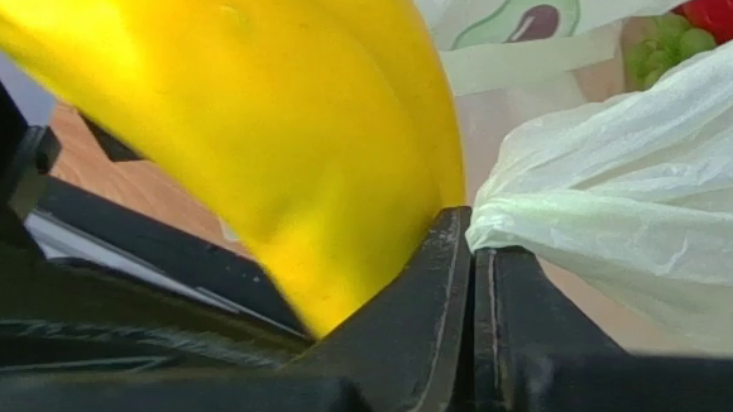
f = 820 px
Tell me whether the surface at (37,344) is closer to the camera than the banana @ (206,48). No.
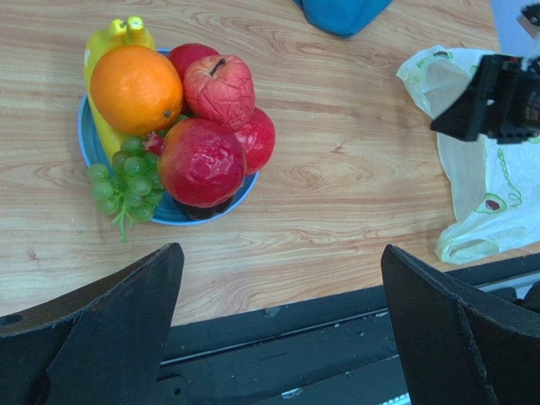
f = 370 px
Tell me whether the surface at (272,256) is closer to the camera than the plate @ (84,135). No.
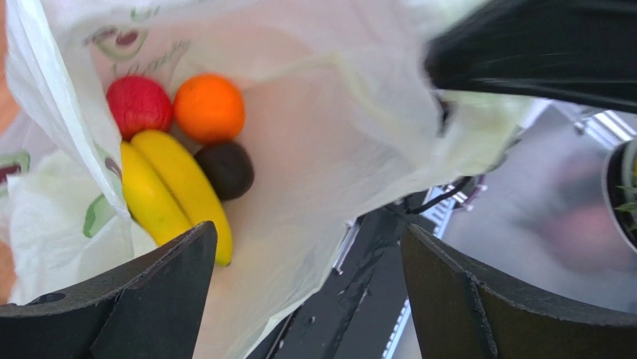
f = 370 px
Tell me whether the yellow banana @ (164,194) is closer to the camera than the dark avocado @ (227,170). Yes.
